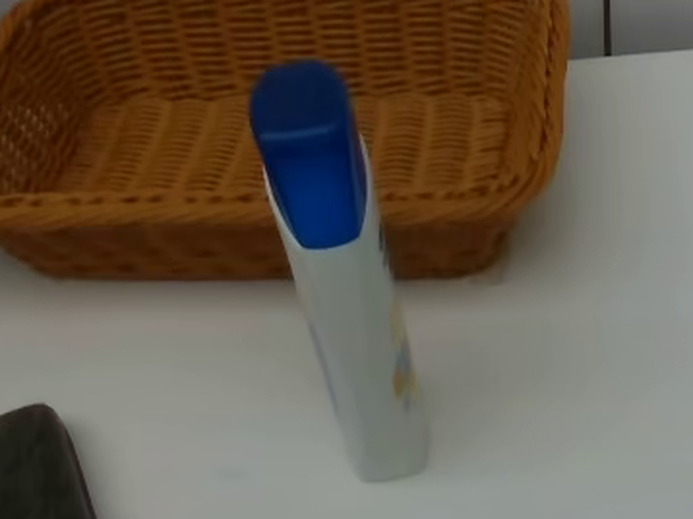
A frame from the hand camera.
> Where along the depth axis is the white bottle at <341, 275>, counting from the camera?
38.2 cm
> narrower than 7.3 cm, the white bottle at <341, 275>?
yes
